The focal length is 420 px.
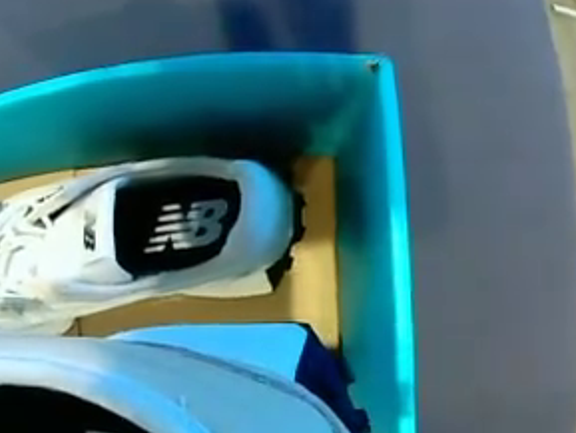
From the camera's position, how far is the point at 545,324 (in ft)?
1.056

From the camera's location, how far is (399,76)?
345 millimetres

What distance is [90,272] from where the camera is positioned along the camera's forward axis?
0.201m

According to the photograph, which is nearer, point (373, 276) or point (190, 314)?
point (373, 276)

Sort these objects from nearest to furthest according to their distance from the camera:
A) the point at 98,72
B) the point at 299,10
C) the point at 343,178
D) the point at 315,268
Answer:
the point at 98,72 → the point at 343,178 → the point at 315,268 → the point at 299,10

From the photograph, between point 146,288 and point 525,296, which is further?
point 525,296

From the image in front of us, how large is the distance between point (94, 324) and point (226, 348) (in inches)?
9.21

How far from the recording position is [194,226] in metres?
0.270

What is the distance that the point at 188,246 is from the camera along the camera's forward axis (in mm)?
268

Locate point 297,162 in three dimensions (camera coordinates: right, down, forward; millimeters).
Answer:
(7, -42, 325)

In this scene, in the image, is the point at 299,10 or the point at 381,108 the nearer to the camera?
the point at 381,108

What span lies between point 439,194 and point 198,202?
0.191 meters

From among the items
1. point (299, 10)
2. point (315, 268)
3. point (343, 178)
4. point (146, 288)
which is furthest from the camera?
point (299, 10)

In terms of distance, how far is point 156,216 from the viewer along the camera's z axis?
273 mm

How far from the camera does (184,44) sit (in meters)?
0.341

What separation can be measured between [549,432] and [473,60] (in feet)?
1.209

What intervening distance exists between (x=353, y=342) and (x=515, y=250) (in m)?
0.177

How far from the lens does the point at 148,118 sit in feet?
0.796

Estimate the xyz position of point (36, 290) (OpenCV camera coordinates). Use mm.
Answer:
(-146, 33, 208)

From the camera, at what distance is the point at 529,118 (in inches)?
13.67

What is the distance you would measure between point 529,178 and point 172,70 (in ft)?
1.021

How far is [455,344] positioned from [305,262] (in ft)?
0.467

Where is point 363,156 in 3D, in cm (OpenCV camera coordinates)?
(4.1, -3.4, 23.0)
